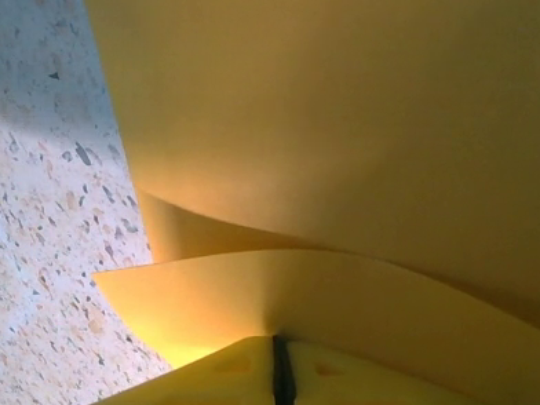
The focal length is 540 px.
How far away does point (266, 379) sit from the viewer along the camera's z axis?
0.244ft

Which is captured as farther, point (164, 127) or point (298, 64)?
point (164, 127)

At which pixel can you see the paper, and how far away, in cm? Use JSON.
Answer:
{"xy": [413, 36], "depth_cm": 5.7}

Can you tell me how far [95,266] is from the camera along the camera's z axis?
12.3 cm

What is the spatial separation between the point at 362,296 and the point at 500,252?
0.84 inches

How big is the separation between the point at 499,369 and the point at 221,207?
0.149 ft

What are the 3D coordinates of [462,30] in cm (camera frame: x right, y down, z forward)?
(2.0, -1.8, 5.4)

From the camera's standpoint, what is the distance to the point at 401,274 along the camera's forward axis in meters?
0.07

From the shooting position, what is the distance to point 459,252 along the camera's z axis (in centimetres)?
6.5

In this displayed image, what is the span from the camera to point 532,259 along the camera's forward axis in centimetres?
6.0

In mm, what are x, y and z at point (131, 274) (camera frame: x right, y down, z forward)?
(-27, 14, 108)

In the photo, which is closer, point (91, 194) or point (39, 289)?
point (91, 194)

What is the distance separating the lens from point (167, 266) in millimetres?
99

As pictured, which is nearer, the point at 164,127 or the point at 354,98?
the point at 354,98

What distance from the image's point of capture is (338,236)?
0.07 meters

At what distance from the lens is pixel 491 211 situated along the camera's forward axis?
0.06 meters

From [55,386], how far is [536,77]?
164 millimetres

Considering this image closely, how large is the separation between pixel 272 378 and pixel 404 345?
19mm
